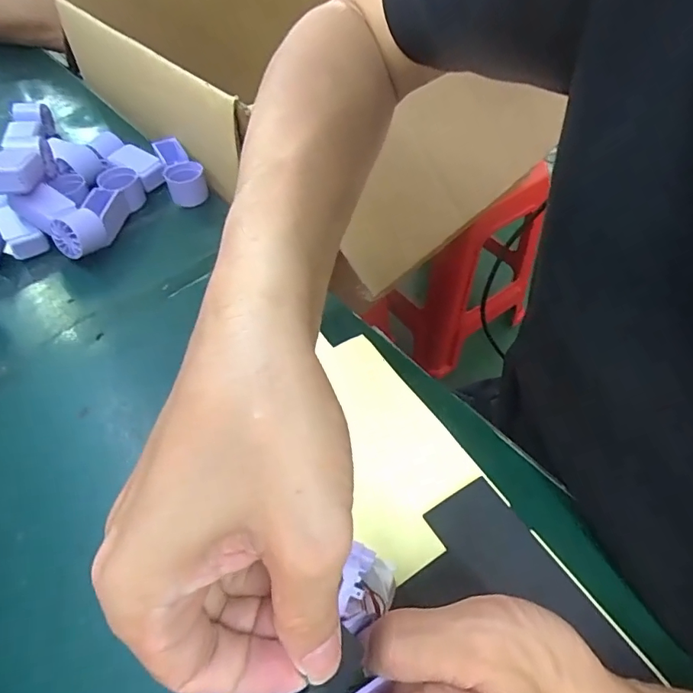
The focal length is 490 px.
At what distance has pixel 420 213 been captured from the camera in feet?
1.56

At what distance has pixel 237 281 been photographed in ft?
0.52

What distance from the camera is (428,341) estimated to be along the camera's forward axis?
124.6 cm

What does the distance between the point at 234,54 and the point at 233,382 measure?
1177 mm

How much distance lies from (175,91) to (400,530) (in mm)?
472

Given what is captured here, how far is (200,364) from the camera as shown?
0.15m

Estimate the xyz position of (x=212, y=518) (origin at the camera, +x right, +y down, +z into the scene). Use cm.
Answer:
(-3.8, 4.9, 13.9)

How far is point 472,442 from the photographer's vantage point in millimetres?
347

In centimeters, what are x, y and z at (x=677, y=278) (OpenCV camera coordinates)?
(15.4, -3.2, 22.8)

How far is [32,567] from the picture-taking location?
1.012 ft

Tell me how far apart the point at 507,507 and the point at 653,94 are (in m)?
0.24

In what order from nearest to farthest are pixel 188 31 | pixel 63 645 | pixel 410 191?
1. pixel 63 645
2. pixel 410 191
3. pixel 188 31

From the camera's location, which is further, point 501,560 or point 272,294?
point 501,560

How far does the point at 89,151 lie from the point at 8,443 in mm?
352

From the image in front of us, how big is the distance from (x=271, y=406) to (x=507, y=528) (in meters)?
0.23

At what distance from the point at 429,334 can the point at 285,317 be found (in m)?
1.11

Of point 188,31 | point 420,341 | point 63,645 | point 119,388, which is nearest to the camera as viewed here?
point 63,645

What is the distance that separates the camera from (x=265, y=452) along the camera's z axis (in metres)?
0.14

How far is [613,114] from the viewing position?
0.733 ft

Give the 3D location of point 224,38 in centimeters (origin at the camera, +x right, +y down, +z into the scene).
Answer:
(-25.9, -65.0, 103.3)

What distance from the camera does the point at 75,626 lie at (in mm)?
286

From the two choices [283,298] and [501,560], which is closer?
[283,298]

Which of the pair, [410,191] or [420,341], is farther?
[420,341]
